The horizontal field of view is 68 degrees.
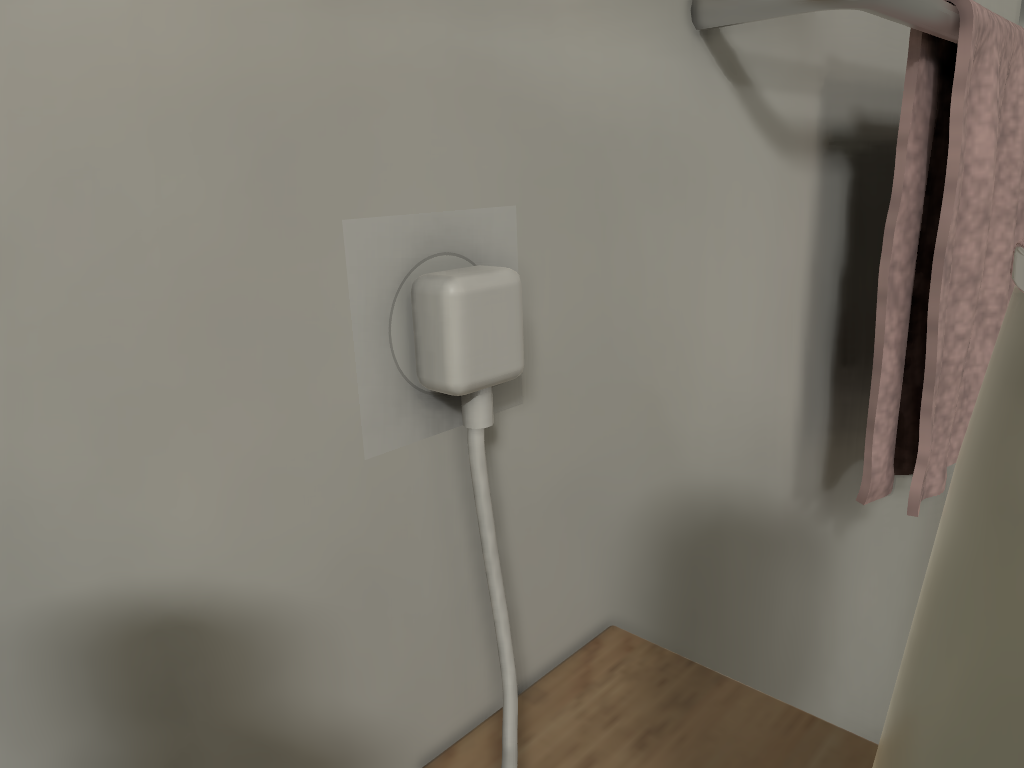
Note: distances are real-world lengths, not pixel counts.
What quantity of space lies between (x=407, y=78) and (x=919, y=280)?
0.384 meters

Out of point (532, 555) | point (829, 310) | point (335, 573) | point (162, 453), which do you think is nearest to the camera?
point (162, 453)

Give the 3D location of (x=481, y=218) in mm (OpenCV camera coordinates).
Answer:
(-11, -60, 272)

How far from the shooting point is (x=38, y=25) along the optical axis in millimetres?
165

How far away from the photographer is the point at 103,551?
19.3 cm

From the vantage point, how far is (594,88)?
1.006 feet

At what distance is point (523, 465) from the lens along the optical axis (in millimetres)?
312

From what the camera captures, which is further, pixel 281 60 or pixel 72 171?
pixel 281 60

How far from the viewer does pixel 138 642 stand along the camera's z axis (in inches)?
8.03

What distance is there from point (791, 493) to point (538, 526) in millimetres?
282

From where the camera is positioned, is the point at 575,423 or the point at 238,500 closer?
the point at 238,500

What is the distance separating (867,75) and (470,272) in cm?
41.0

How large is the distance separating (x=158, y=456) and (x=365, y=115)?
4.57 inches

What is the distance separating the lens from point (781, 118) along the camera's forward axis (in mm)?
432

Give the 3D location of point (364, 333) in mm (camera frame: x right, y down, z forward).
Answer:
(-47, -16, 242)

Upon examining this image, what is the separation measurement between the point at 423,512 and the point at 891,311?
12.80 inches

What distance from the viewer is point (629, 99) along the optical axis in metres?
0.325

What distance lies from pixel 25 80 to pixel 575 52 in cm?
19.5

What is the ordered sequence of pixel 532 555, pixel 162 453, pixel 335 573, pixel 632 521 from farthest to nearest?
1. pixel 632 521
2. pixel 532 555
3. pixel 335 573
4. pixel 162 453

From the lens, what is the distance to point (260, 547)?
0.227 m

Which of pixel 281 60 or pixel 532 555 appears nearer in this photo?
pixel 281 60

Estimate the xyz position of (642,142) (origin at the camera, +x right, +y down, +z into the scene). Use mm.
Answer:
(58, -108, 337)

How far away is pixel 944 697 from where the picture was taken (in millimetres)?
75
